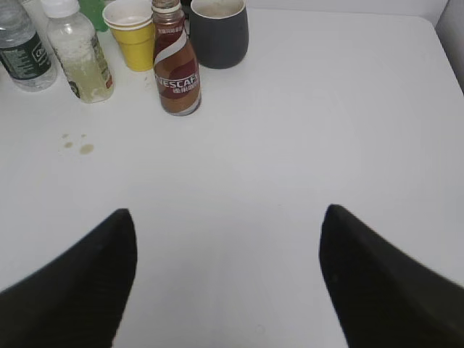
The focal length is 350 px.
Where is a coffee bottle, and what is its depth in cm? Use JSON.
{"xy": [175, 69], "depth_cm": 41.8}
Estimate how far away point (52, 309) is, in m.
0.07
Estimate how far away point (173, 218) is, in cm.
38.3
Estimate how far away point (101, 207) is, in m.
0.39
